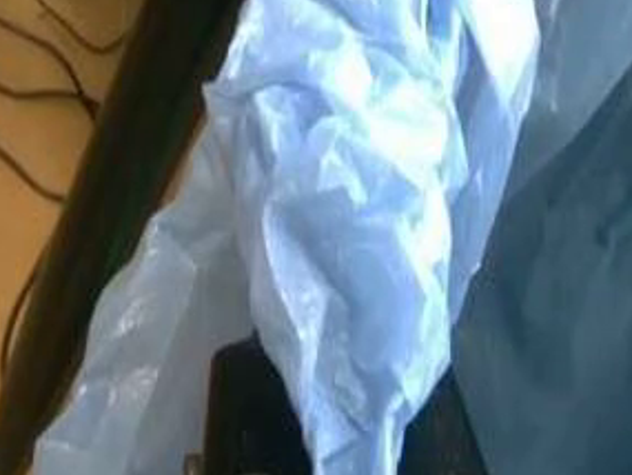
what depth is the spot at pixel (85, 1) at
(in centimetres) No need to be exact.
113 centimetres

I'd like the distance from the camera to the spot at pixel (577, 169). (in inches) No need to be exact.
7 inches

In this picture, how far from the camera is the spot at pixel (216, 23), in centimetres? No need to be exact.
33 centimetres

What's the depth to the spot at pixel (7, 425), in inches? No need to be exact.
18 inches

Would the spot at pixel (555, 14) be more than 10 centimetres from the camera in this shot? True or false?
true

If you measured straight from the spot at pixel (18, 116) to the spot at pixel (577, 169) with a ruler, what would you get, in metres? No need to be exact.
0.91 metres

